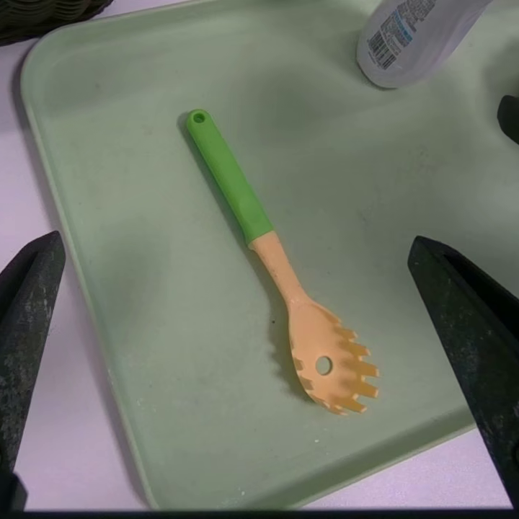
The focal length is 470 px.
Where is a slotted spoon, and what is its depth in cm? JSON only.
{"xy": [276, 259], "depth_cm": 23.6}
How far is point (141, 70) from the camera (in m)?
0.255
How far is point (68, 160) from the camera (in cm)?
24.1
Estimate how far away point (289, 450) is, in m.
0.235
